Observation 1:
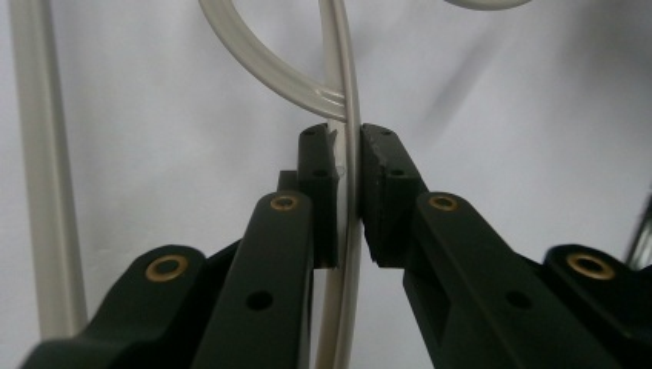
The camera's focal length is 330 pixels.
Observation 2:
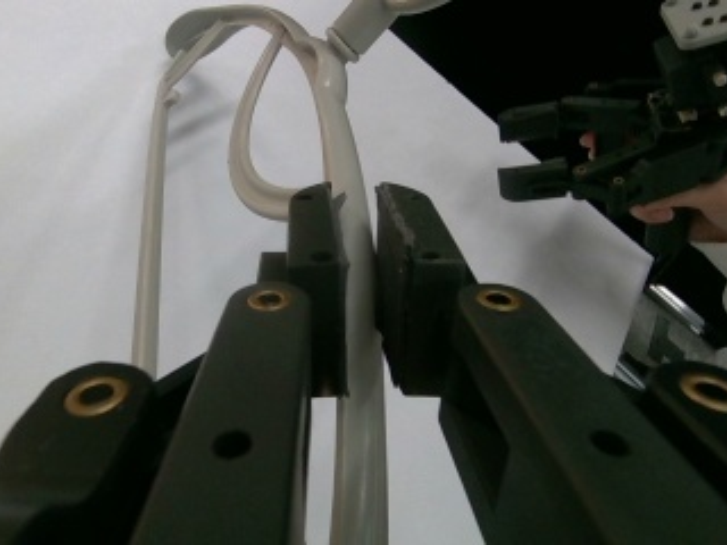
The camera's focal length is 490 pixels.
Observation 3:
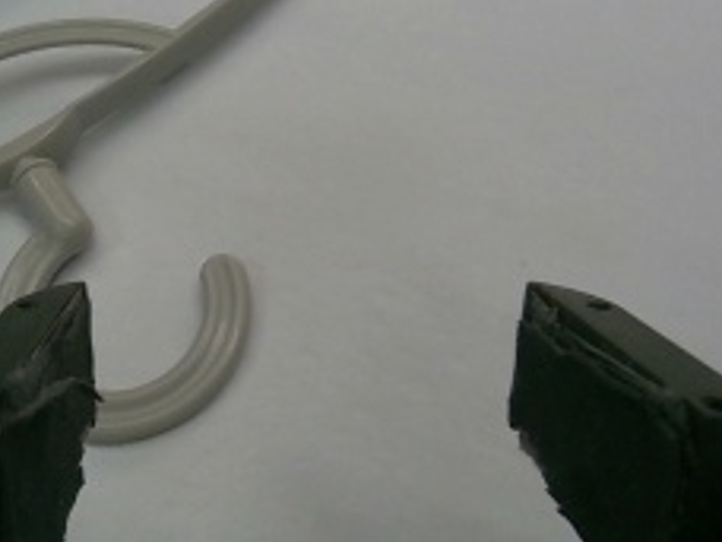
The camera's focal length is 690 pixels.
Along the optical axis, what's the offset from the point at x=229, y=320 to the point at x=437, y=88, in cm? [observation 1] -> Roughly 12.2 cm.
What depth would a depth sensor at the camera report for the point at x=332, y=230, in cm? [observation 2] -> 9.6 cm from the camera.
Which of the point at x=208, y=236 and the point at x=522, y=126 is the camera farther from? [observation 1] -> The point at x=522, y=126, it's more distant.
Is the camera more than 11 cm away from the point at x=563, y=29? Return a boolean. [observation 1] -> True
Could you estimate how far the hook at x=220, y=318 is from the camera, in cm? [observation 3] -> It's 16.7 cm away.
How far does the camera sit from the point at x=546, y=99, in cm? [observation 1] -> It's about 19.4 cm away.
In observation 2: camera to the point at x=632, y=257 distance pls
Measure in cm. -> Roughly 46.1 cm.
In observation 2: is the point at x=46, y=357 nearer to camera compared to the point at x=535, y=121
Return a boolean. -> True
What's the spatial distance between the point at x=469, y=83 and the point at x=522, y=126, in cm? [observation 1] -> Just about 3.9 cm.
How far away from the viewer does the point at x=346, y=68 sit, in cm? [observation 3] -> I'd estimate 21.3 cm.
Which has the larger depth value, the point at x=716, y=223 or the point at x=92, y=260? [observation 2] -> The point at x=716, y=223 is the more distant one.
